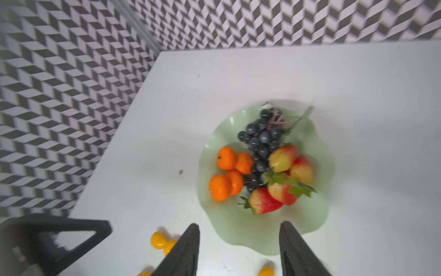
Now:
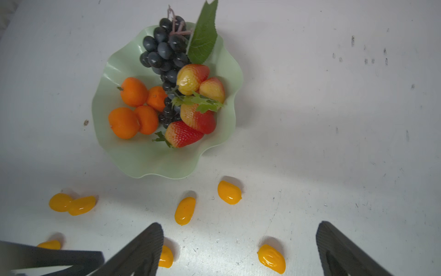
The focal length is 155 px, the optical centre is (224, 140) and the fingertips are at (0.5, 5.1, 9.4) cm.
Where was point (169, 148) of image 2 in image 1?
[252, 215]
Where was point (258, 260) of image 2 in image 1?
out of view
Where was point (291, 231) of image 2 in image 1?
out of view
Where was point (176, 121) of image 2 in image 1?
[261, 189]
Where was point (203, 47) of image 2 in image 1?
[293, 127]
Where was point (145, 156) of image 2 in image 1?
[233, 220]
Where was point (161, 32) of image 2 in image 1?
[263, 122]
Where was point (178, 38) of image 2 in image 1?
[279, 130]
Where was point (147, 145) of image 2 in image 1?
[234, 208]
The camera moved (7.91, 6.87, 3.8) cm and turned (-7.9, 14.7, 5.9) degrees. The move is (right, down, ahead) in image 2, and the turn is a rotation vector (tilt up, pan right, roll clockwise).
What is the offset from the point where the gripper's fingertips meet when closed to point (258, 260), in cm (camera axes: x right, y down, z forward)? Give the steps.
Same point in image 1: out of view, so can't triangulate
Depth by eye ≈ 21.2 cm
Right of the camera ≈ 4.7 cm
Down from the camera ≈ 15.3 cm
Offset = (right, down, depth) - fingertips = (4.7, 15.3, 21.2) - (0.5, 5.1, 9.4) = (4.2, 10.2, 11.8) cm
Between the fingers? no
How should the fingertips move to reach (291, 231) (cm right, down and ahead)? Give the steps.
Same point in image 1: out of view, so can't triangulate
Depth by eye ≈ 21.2 cm
Right of the camera ≈ 9.2 cm
Down from the camera ≈ 11.6 cm
Offset = (right, down, depth) - fingertips = (9.2, 11.6, 21.2) - (0.5, 5.1, 9.4) = (8.7, 6.5, 11.8) cm
Between the fingers? no
